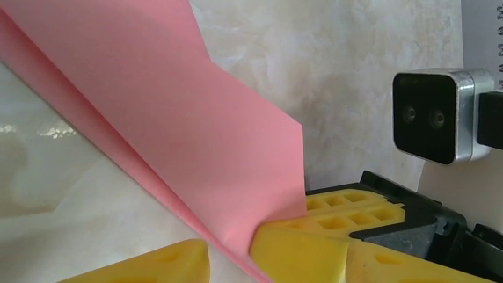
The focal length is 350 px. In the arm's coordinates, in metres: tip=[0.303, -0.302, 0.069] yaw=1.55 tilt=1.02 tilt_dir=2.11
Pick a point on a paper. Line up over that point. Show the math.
Paper: at (177, 119)
Going straight down, the gripper lands at: (160, 226)
Gap right in the picture: about -0.002 m
Gap up in the picture: about 0.038 m
Picture right, in the arm's axes = (cos(yaw), sin(yaw)) = (cos(1.55), sin(1.55)) = (0.021, 1.000)
Picture up, in the arm's axes = (-sin(yaw), cos(yaw)) = (-1.000, 0.021)
Move = gap right * picture right + gap up * picture up = -0.002 * (0.021, 1.000) + 0.038 * (-1.000, 0.021) = (-0.038, -0.001) m
New position = tip + move = (0.303, -0.302) + (-0.038, -0.001) = (0.265, -0.303) m
Distance to move = sqrt((-0.038)^2 + (-0.001)^2) = 0.038 m
Lined up before the move (within 0.02 m)? 0.038 >= 0.02, so no
